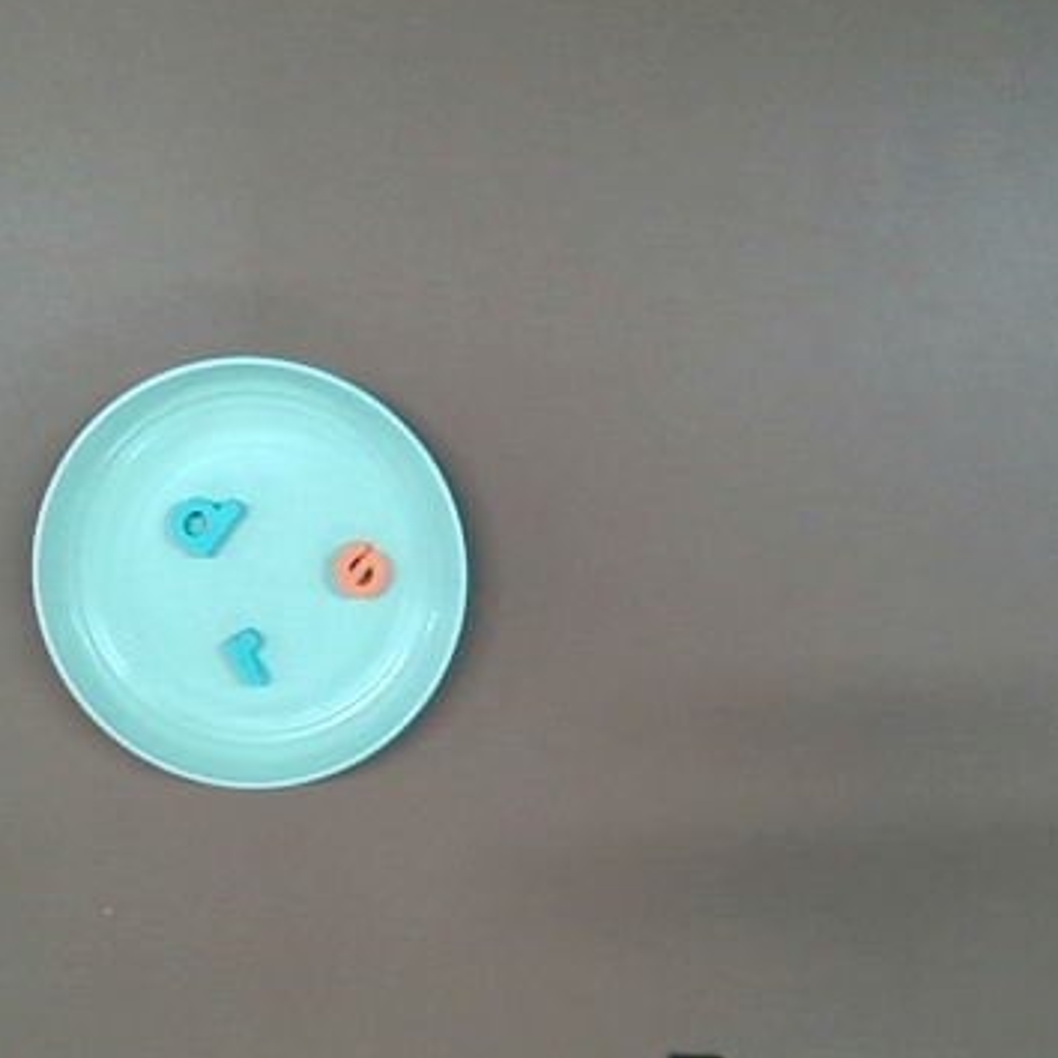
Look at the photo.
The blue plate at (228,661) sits 22 in from the camera.
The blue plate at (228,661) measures 8 in across.
